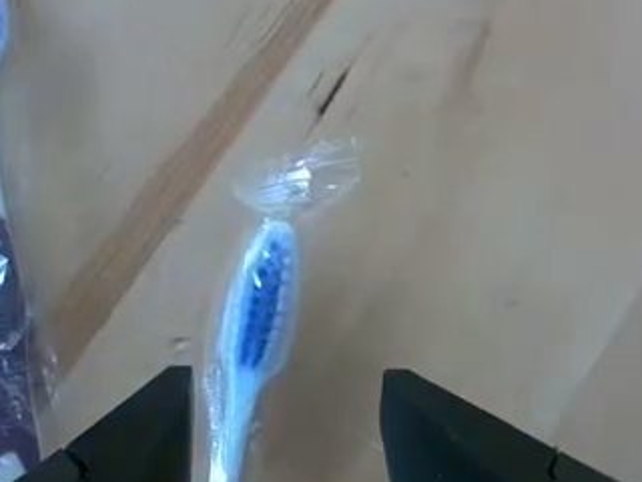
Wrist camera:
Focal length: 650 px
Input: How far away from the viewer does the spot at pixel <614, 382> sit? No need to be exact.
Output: About 13cm
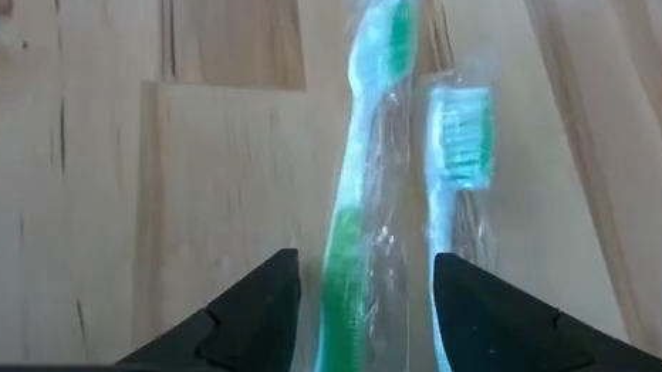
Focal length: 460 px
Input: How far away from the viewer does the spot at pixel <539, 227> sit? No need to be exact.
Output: About 13cm
